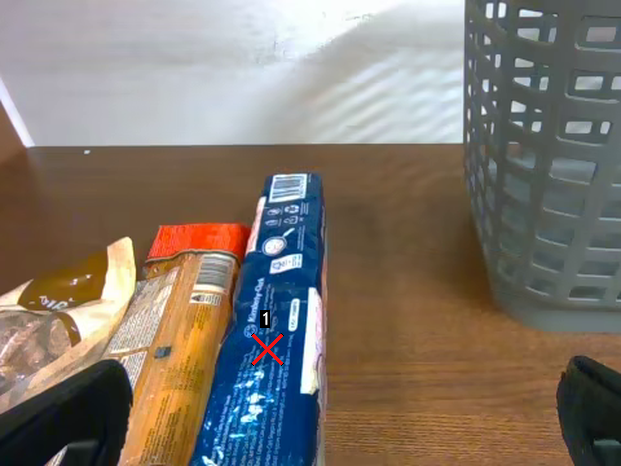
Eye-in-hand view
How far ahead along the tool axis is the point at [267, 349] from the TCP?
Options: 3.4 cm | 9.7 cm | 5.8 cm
9.7 cm
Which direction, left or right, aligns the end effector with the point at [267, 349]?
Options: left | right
left
